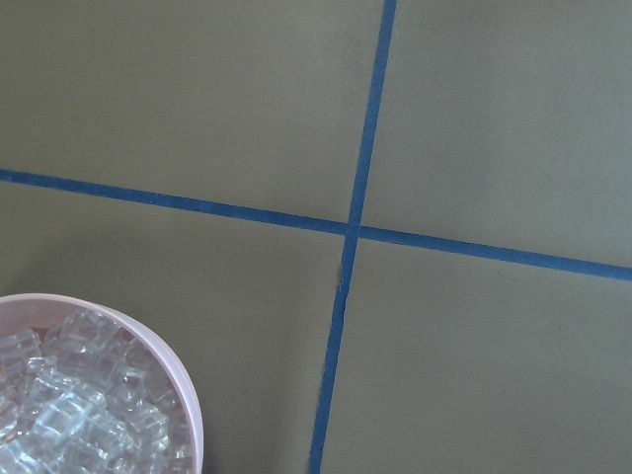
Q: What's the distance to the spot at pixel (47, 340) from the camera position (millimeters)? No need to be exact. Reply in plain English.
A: It's 325 millimetres away.
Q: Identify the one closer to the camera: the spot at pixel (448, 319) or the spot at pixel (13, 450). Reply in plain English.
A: the spot at pixel (13, 450)
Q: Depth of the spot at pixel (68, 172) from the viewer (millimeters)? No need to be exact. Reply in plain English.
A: Roughly 381 millimetres.
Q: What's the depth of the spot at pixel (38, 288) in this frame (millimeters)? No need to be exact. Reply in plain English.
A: Somewhere near 374 millimetres.
